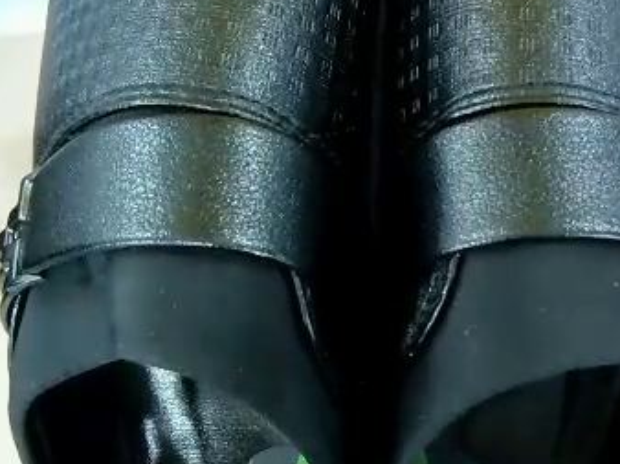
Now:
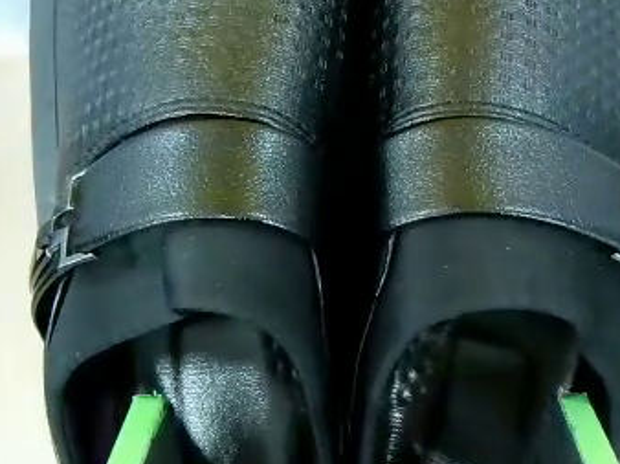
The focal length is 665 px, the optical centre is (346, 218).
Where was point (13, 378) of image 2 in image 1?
hidden
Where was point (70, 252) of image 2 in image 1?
moved
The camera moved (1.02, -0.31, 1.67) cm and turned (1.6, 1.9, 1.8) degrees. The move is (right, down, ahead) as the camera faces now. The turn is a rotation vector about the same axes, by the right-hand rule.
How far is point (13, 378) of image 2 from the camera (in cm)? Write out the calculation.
In image 1: hidden, so can't triangulate
Estimated depth ≈ 29.8 cm
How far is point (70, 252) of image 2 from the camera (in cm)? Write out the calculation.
In image 1: it moved, so can't triangulate
Estimated depth ≈ 11.8 cm
